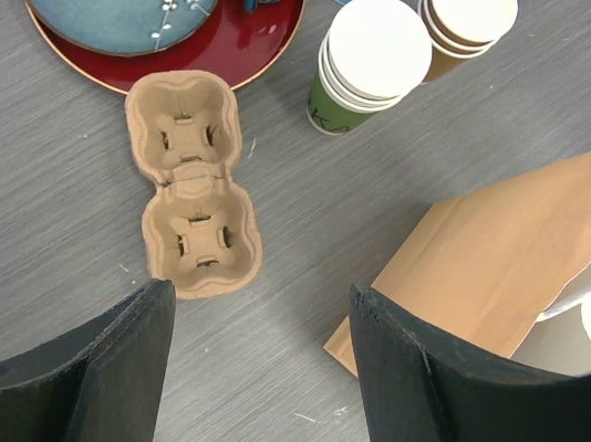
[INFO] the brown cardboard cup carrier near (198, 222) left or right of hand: Left.
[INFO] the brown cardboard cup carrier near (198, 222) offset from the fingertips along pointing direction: 20.6 cm.
